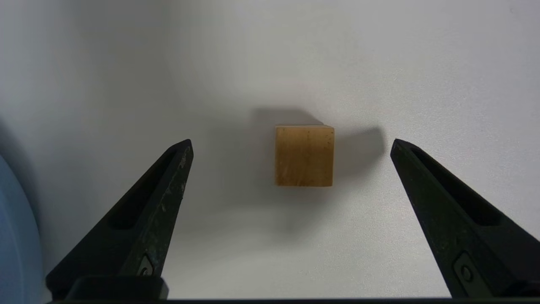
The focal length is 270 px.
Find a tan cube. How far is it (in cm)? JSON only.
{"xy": [305, 155], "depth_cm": 11.8}
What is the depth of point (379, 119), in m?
0.140
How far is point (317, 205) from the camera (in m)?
0.148
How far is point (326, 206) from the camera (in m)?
0.148
